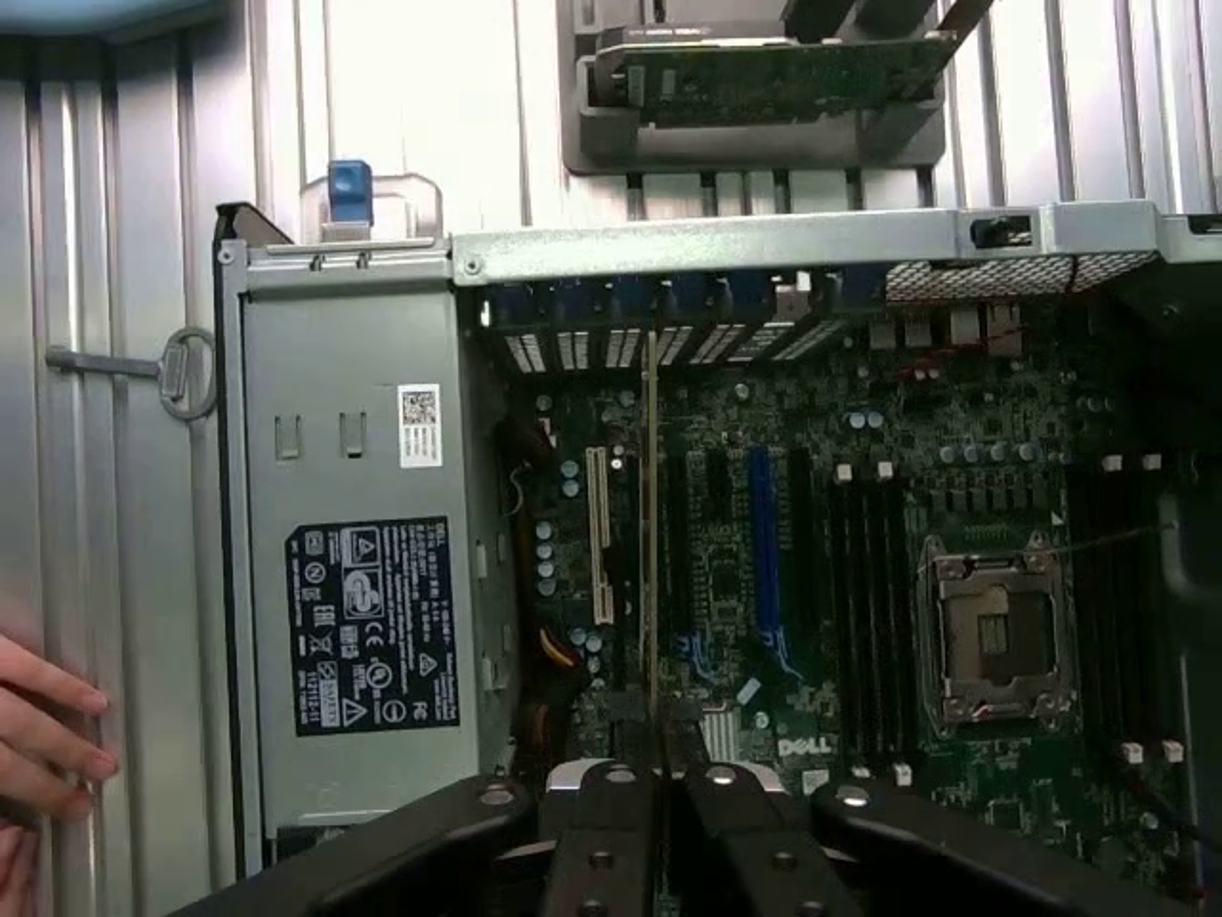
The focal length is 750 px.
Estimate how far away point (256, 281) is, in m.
0.23
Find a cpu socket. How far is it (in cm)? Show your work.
Location: (995, 635)
Endpoints: (990, 555), (999, 719)
Apparent size = √((999 - 990)² + (719 - 555)²) = 164 px
Real size ≈ 8.2 cm
Depth = focal length · real size / apparent size = 750 · 8.2 / 164 = 37.5 cm
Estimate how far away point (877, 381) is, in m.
0.38
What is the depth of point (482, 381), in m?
0.28
